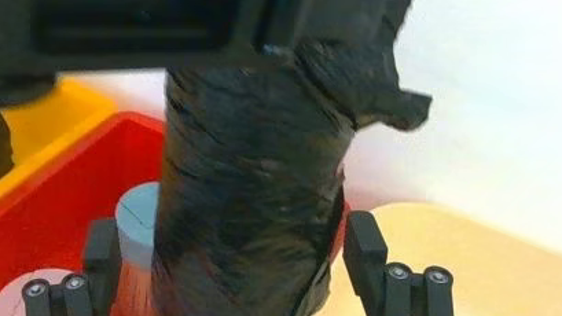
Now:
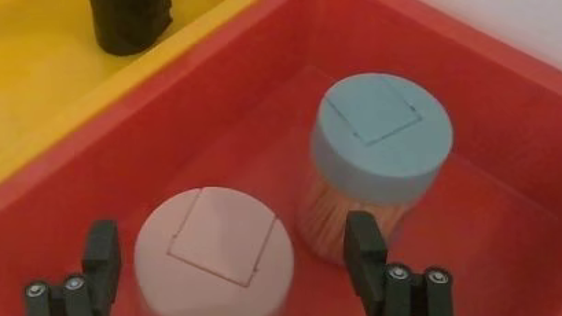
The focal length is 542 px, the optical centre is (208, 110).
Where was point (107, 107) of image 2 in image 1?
out of view
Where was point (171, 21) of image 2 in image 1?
[13, 165]
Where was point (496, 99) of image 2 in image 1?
hidden
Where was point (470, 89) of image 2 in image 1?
hidden
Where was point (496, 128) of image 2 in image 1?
hidden
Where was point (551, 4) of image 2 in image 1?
hidden
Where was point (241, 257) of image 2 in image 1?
hidden
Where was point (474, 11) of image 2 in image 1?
hidden
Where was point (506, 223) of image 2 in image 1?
hidden
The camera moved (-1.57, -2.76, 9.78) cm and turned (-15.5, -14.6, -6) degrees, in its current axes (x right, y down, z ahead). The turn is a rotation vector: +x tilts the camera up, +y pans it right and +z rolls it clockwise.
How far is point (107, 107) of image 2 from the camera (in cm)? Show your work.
Match in image 1: out of view, so can't triangulate
Depth ≈ 21.8 cm
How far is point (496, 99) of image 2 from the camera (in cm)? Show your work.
Match in image 1: hidden, so can't triangulate
Depth ≈ 25.9 cm
